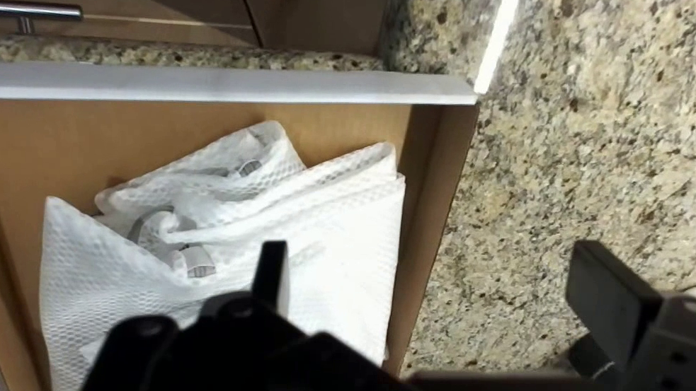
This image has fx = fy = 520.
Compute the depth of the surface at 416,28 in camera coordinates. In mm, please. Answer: Around 370 mm.
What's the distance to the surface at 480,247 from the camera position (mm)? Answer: Around 498 mm.
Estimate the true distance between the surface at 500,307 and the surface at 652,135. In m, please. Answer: Around 0.223 m.
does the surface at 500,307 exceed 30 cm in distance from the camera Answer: Yes.
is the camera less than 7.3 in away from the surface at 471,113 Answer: No.
